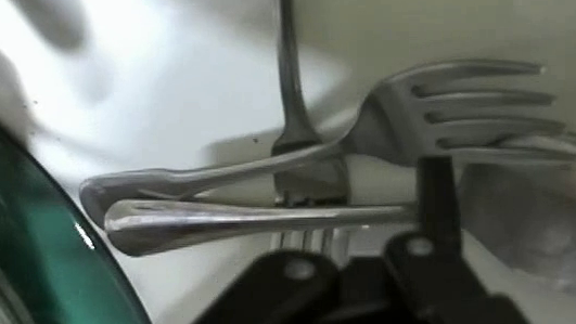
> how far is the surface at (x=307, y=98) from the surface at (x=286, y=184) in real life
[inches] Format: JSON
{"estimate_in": 1.1}
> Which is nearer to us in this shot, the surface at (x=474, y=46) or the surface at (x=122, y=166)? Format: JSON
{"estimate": "surface at (x=474, y=46)"}
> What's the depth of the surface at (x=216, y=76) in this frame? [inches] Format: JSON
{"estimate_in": 8.6}
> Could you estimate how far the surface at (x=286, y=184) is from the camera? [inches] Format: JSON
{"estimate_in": 8.6}
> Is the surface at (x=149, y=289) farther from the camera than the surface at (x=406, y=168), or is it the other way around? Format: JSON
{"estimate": "surface at (x=149, y=289)"}
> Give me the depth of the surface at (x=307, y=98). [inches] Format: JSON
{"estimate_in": 8.0}
